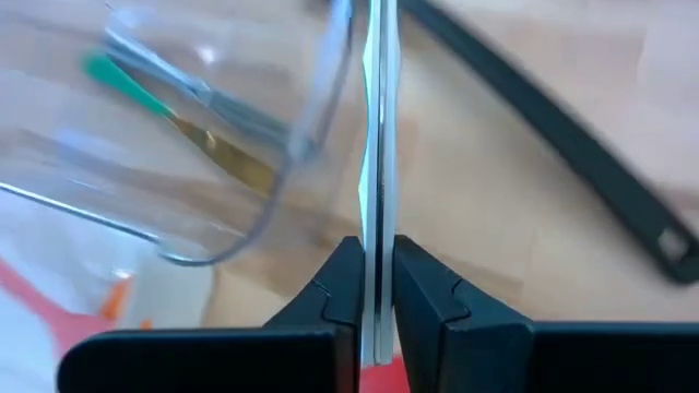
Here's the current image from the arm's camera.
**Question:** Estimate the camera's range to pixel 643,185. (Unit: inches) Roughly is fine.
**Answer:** The camera is 7in from pixel 643,185.

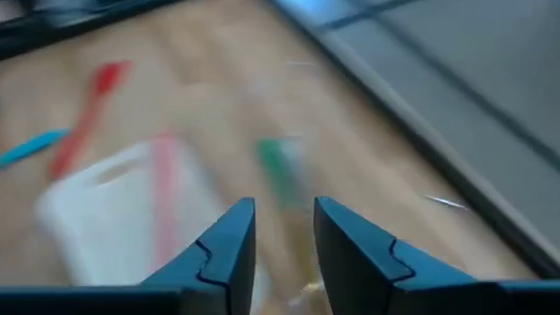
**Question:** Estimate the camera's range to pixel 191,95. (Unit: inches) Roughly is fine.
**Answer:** The camera is 19in from pixel 191,95.

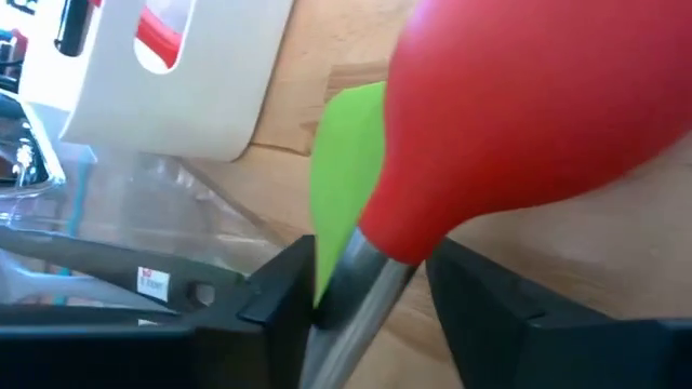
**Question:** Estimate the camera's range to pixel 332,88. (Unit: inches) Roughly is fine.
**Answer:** The camera is 6in from pixel 332,88.

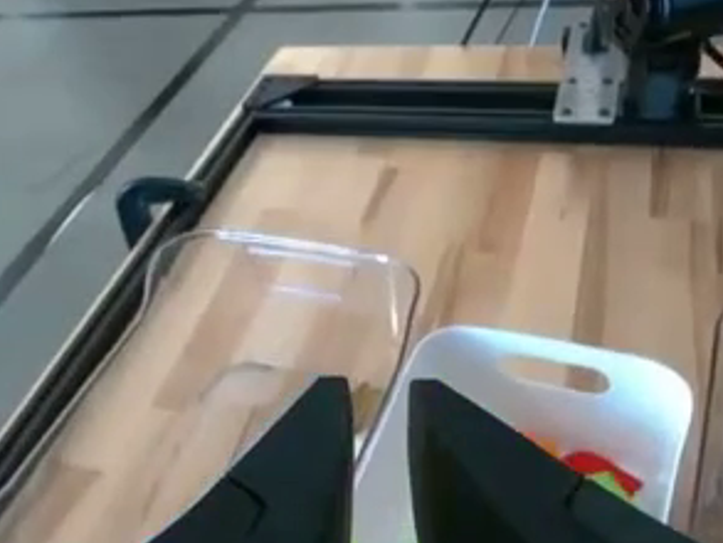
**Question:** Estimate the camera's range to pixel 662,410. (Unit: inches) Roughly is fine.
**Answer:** The camera is 16in from pixel 662,410.

